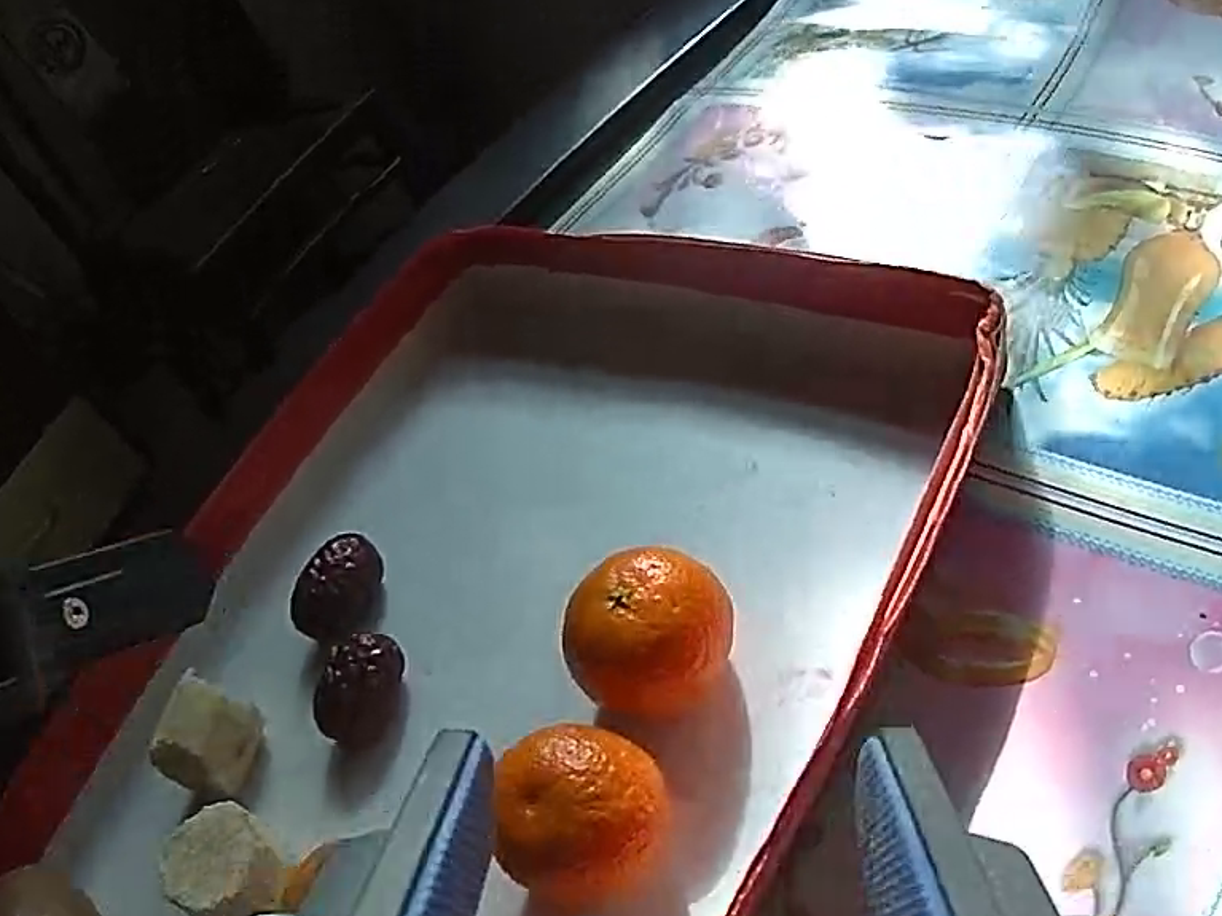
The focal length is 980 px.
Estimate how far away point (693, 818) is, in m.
0.20
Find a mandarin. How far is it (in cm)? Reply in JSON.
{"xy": [650, 622], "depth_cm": 19.4}
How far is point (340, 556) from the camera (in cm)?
25.6
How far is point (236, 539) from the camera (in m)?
0.28
